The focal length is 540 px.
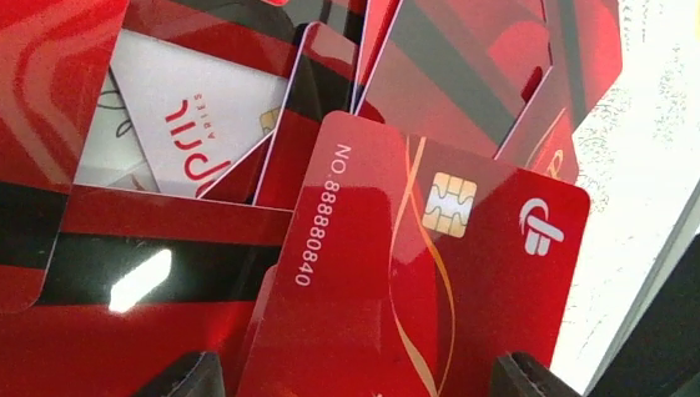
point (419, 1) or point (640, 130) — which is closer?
point (419, 1)

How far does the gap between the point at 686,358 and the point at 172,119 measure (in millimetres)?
100

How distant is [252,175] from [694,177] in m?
0.332

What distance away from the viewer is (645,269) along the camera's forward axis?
0.971ft

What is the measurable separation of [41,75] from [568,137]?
6.70 inches

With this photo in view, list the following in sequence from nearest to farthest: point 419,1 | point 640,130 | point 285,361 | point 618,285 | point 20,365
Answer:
1. point 20,365
2. point 285,361
3. point 419,1
4. point 640,130
5. point 618,285

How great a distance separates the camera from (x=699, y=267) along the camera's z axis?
0.346 ft

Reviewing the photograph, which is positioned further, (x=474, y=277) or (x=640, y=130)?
(x=640, y=130)

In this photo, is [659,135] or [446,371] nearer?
[446,371]

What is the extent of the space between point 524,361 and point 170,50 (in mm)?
74

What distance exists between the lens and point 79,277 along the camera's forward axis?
0.259ft

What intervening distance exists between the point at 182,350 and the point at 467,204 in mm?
57

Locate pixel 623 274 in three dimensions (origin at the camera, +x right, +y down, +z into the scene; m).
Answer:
(0.136, 0.038, 0.269)

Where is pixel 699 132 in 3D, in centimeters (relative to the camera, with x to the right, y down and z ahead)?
(21.2, -4.0, 32.5)

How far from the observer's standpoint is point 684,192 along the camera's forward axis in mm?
326

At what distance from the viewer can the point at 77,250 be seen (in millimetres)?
78

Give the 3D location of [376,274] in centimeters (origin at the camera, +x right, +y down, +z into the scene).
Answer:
(0.5, 1.4, 10.0)

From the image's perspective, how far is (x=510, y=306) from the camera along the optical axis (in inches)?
4.04

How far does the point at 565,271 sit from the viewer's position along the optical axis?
10.4 cm

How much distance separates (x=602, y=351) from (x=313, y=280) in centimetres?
22.3

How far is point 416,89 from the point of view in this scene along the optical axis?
12.6 cm

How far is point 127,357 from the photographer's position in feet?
0.284

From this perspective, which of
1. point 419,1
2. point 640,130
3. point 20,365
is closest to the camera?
point 20,365
